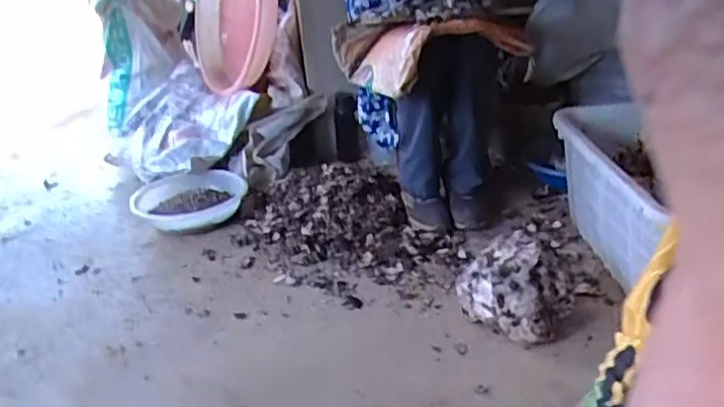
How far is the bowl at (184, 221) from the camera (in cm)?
180.1
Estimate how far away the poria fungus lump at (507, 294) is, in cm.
123.4
